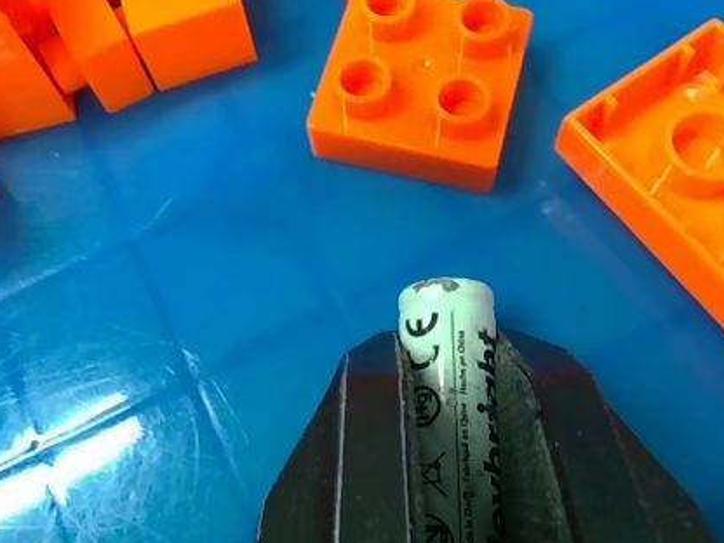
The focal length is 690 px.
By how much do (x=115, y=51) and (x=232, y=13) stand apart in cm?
2.1

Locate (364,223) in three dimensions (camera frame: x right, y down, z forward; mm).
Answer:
(0, -8, 115)

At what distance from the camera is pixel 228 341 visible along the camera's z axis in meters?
0.108

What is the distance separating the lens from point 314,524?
0.208 feet

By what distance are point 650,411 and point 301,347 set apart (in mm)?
53

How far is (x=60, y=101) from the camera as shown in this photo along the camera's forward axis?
122 millimetres

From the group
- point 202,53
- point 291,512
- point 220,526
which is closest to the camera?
point 291,512

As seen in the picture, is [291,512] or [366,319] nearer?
[291,512]

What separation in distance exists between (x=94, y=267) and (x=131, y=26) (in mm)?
41

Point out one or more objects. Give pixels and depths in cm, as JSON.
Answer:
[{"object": "silvery-white battery", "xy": [456, 477], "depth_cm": 8.6}]

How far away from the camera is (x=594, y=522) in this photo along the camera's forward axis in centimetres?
6.1

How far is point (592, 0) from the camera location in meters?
0.131

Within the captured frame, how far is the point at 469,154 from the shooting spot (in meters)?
0.111

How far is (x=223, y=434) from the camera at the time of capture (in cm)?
10.3

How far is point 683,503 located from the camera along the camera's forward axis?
0.210 feet

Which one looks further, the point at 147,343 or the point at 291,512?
the point at 147,343

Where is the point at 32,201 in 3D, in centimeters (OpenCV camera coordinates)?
(-5.8, -1.2, 11.9)
